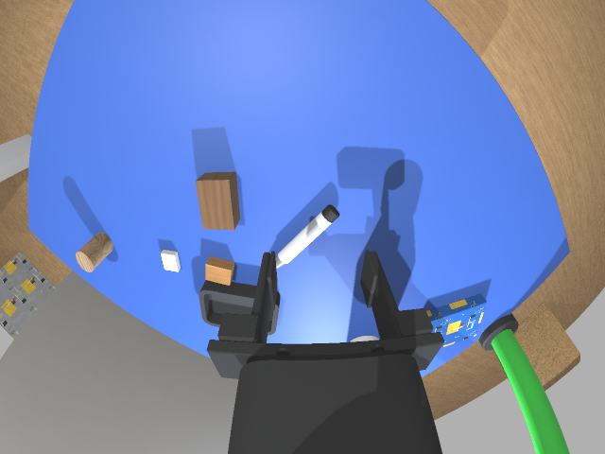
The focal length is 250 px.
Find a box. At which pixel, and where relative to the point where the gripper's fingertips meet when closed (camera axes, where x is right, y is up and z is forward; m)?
[458, 319], offset (0.227, -0.118, 0.176)

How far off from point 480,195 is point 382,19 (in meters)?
0.219

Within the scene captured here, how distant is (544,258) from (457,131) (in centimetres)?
31.0

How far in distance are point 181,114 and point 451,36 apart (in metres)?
0.280

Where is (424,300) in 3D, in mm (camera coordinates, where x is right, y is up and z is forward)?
(176, -105, 326)

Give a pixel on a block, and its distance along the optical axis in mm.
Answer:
(218, 200), 231 mm

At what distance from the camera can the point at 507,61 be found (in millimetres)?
827

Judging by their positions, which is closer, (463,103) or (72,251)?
(463,103)

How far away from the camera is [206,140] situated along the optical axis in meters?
0.228

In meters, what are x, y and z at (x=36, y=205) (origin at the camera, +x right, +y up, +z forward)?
(-0.457, 0.037, 0.262)

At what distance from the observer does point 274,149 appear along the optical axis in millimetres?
233

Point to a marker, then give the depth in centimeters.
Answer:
(307, 235), 26.0 centimeters

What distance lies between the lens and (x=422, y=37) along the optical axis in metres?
0.173

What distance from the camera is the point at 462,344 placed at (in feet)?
1.286

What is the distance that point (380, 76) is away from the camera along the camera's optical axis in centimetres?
19.6

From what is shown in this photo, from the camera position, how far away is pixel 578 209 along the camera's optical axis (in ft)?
3.952

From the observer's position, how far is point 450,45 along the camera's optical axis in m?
0.173

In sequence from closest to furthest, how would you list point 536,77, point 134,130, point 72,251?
point 134,130 → point 72,251 → point 536,77

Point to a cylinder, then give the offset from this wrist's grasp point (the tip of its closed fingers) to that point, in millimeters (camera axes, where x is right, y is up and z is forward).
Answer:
(94,252), offset (-283, -10, 110)

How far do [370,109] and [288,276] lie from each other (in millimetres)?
209

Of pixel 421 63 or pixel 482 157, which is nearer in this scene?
pixel 421 63

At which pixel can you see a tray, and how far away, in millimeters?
(229, 305), 331 millimeters
